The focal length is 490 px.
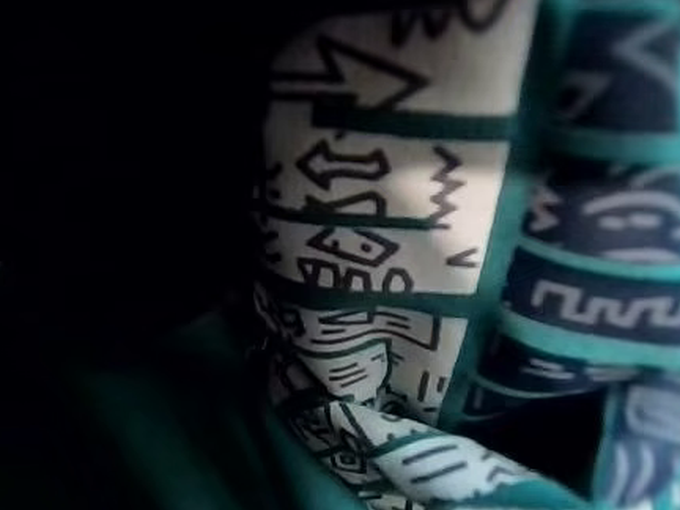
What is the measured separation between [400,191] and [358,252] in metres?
0.01

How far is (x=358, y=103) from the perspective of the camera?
0.08 metres

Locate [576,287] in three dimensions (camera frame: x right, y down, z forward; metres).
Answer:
(0.034, 0.005, 0.074)

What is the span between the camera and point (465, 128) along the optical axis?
0.08 meters

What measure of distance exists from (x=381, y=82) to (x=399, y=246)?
0.93 inches

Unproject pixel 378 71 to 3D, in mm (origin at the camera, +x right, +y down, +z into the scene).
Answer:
(5, -26, 76)

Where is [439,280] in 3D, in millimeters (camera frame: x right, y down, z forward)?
(15, 4, 76)

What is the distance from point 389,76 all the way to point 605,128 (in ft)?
0.10

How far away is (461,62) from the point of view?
0.07 meters

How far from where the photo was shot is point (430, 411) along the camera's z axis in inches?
3.22

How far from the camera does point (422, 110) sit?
7.6 cm

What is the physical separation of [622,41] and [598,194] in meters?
0.02

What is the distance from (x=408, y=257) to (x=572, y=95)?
3.2cm

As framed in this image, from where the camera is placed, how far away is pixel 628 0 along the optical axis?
0.236 ft

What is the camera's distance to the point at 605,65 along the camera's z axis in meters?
0.07

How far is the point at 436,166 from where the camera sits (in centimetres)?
7.6

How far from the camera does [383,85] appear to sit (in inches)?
2.99
